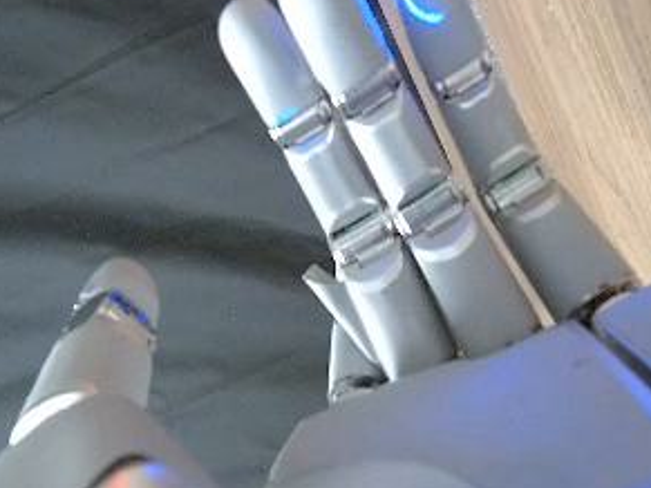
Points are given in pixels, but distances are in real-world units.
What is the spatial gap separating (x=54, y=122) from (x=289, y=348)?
1.204 ft

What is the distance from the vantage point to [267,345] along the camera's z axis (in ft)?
2.097

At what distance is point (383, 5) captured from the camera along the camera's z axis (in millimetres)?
558

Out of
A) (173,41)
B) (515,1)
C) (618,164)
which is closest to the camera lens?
(618,164)

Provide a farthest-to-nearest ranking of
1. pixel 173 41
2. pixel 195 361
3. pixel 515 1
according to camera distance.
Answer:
pixel 195 361 → pixel 173 41 → pixel 515 1

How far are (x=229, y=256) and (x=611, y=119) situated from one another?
478 millimetres

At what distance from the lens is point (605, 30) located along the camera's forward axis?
0.198 m

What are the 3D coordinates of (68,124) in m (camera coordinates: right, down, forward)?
(-0.293, -0.128, 0.603)

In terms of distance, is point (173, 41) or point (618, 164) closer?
point (618, 164)

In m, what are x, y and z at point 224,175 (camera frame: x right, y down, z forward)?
(-0.117, -0.076, 0.610)

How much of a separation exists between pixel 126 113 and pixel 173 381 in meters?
0.304

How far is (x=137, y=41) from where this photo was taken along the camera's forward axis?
1.929 feet

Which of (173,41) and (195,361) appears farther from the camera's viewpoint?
(195,361)

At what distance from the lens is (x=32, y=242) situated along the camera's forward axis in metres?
0.624

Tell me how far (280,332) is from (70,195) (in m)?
0.289

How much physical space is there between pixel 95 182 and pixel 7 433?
30.9 centimetres

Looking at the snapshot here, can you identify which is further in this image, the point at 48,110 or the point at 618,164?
the point at 48,110

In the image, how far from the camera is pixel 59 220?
2.034 feet

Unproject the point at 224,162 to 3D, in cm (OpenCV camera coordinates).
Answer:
(-11.7, -9.0, 60.8)

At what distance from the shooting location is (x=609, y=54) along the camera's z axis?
20.3 centimetres

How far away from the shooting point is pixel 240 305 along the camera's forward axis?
2.075 feet

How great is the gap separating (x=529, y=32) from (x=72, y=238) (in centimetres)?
55.5

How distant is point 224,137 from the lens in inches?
23.76
